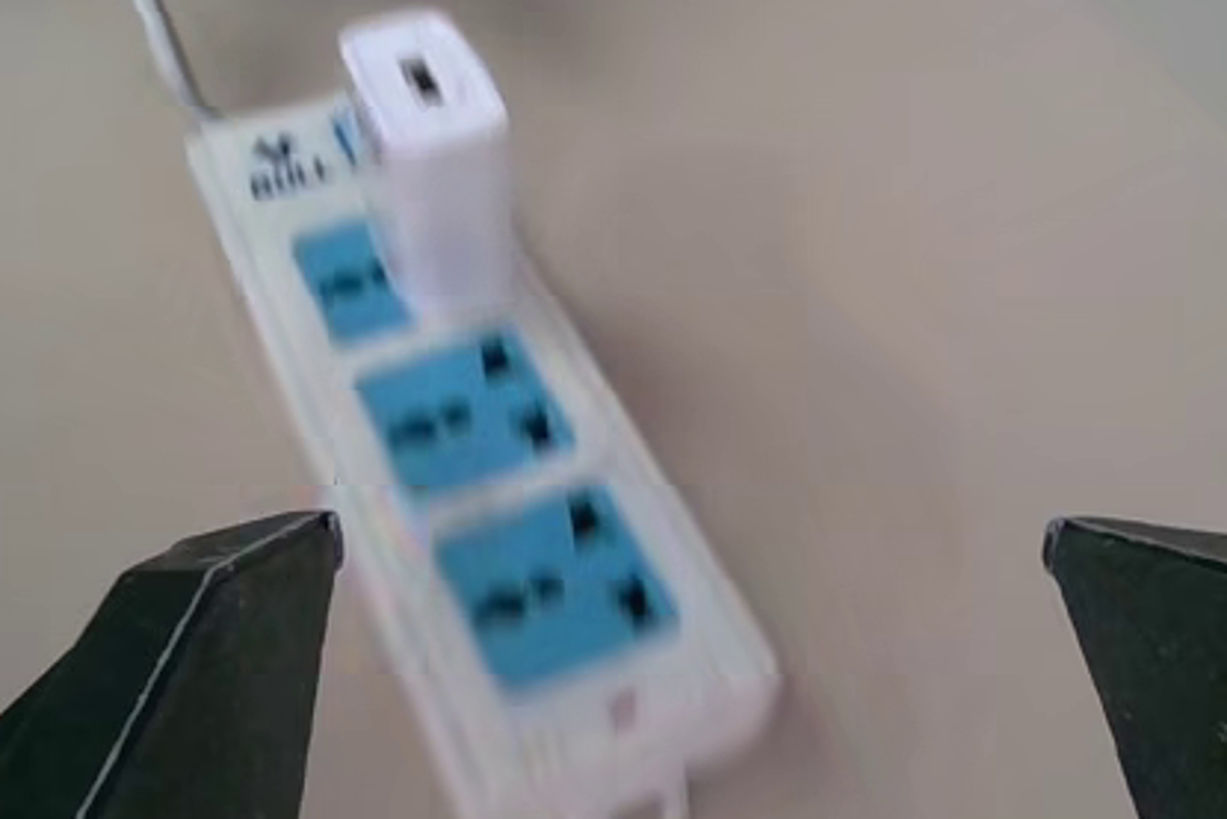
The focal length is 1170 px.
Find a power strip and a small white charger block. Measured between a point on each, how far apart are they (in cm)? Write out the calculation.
Power strip: pixel (580, 657), depth ≈ 19.7 cm
Small white charger block: pixel (430, 110), depth ≈ 20.8 cm
Gap across the image ≈ 9.9 cm
Depth gap = 20.8 - 19.7 = 1.1 cm
Distance = √(gap across the image² + depth gap²) = √(9.9² + 1.1²) = 10.0 cm
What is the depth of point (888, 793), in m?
0.221
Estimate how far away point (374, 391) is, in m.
0.227
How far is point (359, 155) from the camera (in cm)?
26.6
